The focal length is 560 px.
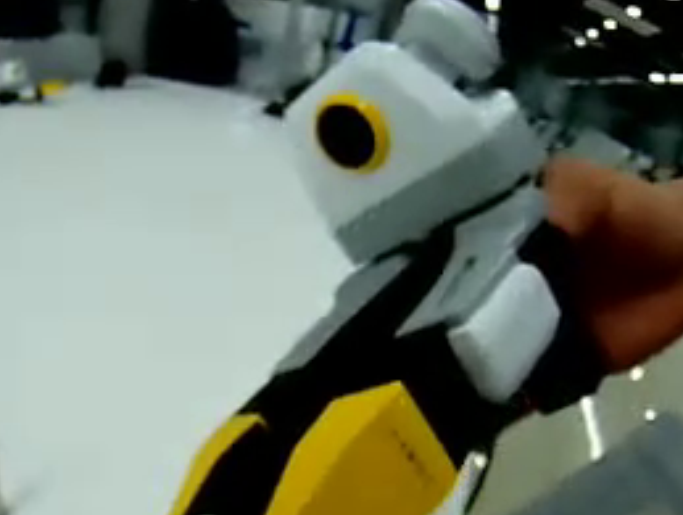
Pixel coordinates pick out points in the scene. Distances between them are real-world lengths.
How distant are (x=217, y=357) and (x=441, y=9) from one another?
32.2cm

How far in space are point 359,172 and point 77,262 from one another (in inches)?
15.93

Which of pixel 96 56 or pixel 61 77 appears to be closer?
pixel 61 77

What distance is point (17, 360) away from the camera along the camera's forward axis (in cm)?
34.6

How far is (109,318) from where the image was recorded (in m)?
0.43

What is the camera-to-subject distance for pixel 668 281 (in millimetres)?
189

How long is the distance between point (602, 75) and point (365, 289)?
264.48 inches

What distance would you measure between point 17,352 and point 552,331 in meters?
0.36

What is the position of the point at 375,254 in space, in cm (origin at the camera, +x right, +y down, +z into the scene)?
(1.2, -0.1, 20.2)

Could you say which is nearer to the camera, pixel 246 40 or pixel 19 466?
pixel 19 466

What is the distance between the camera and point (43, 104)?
1.13m

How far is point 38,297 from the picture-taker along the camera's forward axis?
42.8 centimetres

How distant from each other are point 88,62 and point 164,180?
1016mm

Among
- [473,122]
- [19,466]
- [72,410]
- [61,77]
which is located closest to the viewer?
[473,122]

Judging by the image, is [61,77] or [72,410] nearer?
[72,410]

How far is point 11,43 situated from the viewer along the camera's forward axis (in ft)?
4.08

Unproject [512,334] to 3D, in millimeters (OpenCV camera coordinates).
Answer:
(41, 16, 128)

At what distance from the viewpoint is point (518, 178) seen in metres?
0.17

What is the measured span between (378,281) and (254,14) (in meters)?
3.09

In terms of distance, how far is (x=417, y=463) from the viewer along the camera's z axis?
0.372 ft

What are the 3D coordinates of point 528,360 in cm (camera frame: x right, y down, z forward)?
(4.7, 2.3, 13.2)

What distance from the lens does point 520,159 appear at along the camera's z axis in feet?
0.58

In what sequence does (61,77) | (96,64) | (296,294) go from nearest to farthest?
1. (296,294)
2. (61,77)
3. (96,64)
